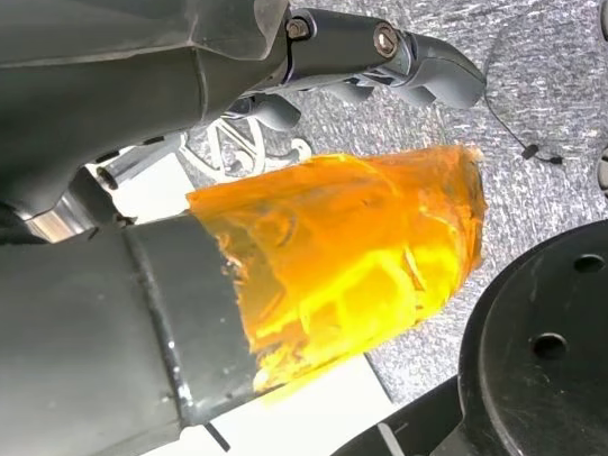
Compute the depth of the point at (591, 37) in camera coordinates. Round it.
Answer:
roughly 57 cm
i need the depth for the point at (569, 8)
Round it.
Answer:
roughly 55 cm
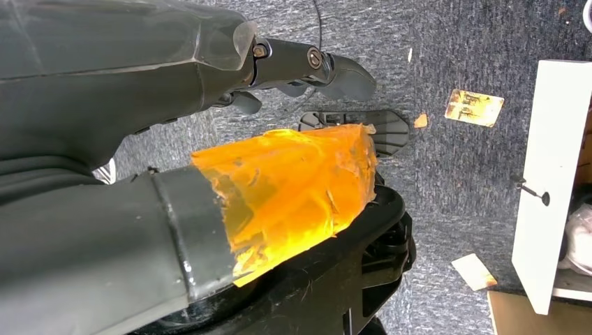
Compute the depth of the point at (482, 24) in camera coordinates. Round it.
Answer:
roughly 51 cm
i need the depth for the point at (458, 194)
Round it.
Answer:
roughly 63 cm
